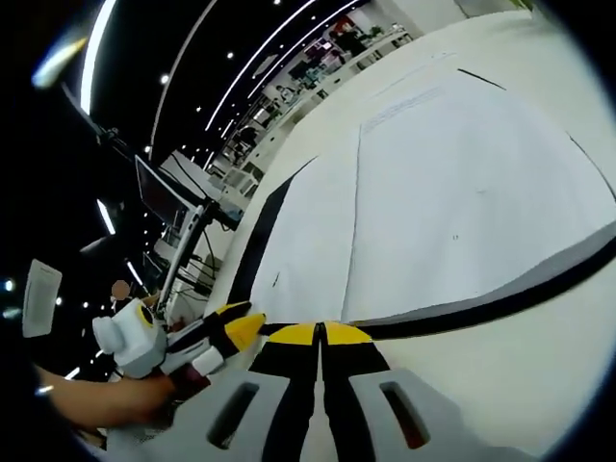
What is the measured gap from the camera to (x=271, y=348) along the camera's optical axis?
0.077 m

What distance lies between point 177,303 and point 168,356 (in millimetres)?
1667

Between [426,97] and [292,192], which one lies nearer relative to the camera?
[426,97]

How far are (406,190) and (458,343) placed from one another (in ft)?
0.354

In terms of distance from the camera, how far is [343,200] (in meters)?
0.199

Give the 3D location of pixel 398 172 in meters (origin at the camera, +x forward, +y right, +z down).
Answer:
(0.153, 0.069, -0.053)

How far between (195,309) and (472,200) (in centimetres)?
190.9

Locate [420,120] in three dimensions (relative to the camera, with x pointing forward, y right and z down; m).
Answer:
(0.166, 0.108, -0.120)

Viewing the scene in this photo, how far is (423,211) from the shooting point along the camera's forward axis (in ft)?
0.378

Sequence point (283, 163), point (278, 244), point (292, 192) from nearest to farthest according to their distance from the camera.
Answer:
point (278, 244) < point (292, 192) < point (283, 163)

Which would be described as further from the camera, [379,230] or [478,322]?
[379,230]

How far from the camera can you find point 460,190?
3.87 inches

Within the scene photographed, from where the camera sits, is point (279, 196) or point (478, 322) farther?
point (279, 196)

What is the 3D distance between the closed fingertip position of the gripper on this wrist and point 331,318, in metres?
0.010

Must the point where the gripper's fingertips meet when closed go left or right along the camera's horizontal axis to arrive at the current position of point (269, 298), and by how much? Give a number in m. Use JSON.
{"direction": "left", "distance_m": 0.057}

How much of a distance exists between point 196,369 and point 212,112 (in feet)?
20.089

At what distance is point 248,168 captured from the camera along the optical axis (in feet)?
10.034

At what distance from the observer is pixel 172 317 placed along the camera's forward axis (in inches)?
50.28

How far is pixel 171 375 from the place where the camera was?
0.128 meters

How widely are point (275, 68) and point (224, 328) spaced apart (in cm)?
698.2

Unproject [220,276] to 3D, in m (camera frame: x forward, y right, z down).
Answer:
(0.463, -0.238, 0.101)

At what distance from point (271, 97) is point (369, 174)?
642.3 centimetres

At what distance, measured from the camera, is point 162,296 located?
35.9cm

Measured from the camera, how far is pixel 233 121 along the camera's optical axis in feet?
16.724

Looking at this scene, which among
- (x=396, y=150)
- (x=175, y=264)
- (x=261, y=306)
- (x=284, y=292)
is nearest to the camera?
(x=396, y=150)

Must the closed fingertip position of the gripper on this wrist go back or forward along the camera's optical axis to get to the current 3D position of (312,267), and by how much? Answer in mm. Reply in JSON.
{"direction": "forward", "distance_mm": 55}

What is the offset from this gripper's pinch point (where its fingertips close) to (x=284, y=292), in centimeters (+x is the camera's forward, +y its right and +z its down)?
(7.0, -3.5, -0.6)
